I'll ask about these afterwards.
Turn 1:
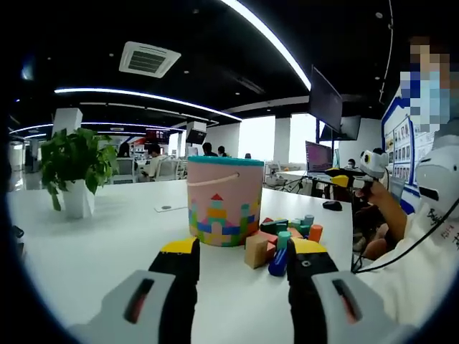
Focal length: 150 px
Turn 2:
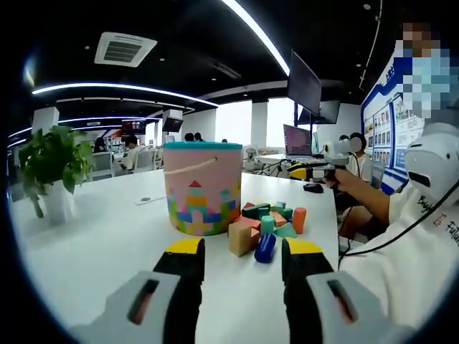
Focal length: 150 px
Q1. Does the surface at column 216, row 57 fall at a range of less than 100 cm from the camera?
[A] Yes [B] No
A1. [B]

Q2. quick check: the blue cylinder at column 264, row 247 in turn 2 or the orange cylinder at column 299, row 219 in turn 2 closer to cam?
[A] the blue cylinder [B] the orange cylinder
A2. [A]

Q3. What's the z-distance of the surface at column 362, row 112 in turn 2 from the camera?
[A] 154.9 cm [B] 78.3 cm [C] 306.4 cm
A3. [C]

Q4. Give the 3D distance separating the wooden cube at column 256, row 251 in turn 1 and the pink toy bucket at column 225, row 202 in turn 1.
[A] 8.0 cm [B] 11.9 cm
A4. [B]

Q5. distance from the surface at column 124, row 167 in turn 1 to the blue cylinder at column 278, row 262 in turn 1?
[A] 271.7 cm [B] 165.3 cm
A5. [A]

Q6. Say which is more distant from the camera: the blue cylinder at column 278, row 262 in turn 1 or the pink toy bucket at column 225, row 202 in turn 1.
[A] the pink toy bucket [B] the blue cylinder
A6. [A]

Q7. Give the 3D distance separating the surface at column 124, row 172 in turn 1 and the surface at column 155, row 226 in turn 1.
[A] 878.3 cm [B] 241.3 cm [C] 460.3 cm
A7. [B]

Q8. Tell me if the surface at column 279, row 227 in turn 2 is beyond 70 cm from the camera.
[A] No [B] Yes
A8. [A]

